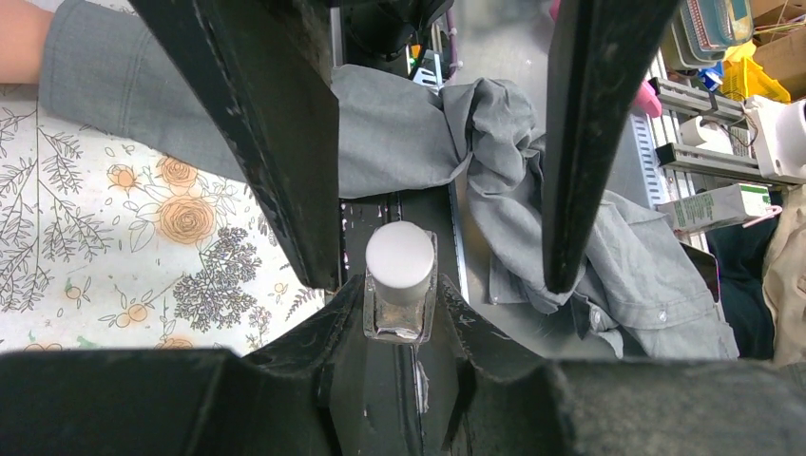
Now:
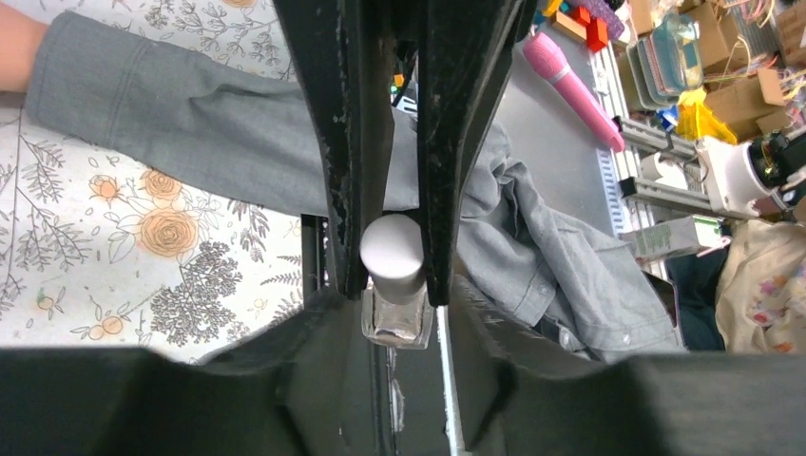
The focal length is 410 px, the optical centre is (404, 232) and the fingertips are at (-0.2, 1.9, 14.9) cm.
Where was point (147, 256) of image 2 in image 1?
[167, 244]
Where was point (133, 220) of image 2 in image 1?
[152, 209]
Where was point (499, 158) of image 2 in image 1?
[523, 130]
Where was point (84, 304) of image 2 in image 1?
[109, 293]
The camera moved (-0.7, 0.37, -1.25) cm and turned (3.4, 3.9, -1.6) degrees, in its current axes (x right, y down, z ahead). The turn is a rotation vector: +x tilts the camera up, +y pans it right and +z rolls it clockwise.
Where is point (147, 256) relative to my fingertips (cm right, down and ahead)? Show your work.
Match in image 1: (167, 244)
Lens distortion: small
With the camera's turn undone = (167, 244) rotated by (-3.4, -3.9, 1.6) degrees = (127, 262)
Disparity in x = 127 - 147 = -20 px
Pixels from centre = 127 - 404 = -277 px
Depth = (focal length * move right - pixels from centre * move ahead) / disparity = (410 * (-0.7) - (-277) * (-1.25)) / (-20) = (-287 - 346.25) / (-20) = -633.25 / (-20) = 31.7 cm
Right of the camera: about -20.2 cm
Down from the camera: about 1.9 cm
From the fingertips = (right, down, depth) - fingertips = (-20.2, 1.9, 31.7) - (-0.2, 1.9, 14.9) = (-20.0, 0.0, 16.8) cm
Would closing now pinch that exact spot? no
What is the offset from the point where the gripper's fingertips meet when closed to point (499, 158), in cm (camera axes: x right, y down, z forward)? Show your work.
Match in image 1: (523, 130)
Lens distortion: small
With the camera's turn undone = (523, 130) rotated by (-3.4, -3.9, 1.6) degrees = (494, 160)
Disparity in x = 494 - 499 = -5 px, too small to triangulate
Depth by eye: about 37.9 cm
Right of the camera = (x - centre x) * depth / focal length = (499 - 404) * 37.9 / 410 = 8.8 cm
Down from the camera = (y - centre y) * depth / focal length = (158 - 232) * 37.9 / 410 = -6.8 cm
From the fingertips = (right, down, depth) - fingertips = (8.8, -6.8, 37.9) - (-0.2, 1.9, 14.9) = (9.0, -8.7, 23.0) cm
Would closing now pinch that exact spot? no
